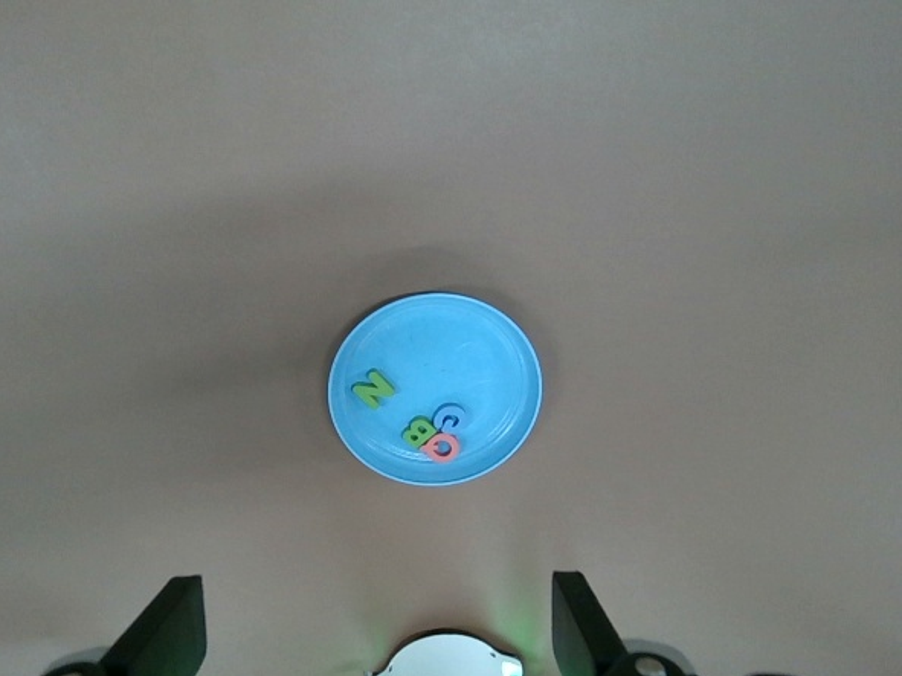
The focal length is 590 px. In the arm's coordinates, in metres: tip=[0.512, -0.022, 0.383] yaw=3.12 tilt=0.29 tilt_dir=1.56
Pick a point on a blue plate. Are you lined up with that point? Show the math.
Blue plate: at (438, 350)
Spot straight below the gripper: (396, 262)
Gap right in the image ≈ 0.037 m
Gap up in the image ≈ -0.083 m
Image right, in the arm's axes = (cos(yaw), sin(yaw)) = (cos(3.12), sin(3.12)) = (-1.000, 0.022)
Image up, in the arm's axes = (-sin(yaw), cos(yaw)) = (-0.022, -1.000)
Move = gap right × image right + gap up × image up = 0.037 × (-1.000, 0.022) + (-0.083) × (-0.022, -1.000) = (-0.035, 0.084) m
Target = tip + move = (0.512, -0.022) + (-0.035, 0.084) = (0.477, 0.062) m
Length of the move = √((-0.035)² + 0.084²) = 0.091 m
Lined up (within 0.02 m)? 0.091 ≥ 0.02, so no
